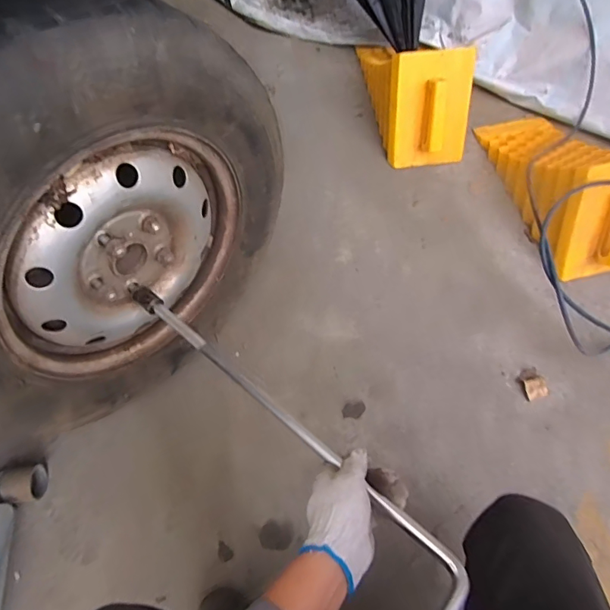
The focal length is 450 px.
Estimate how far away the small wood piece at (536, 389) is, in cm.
88.6
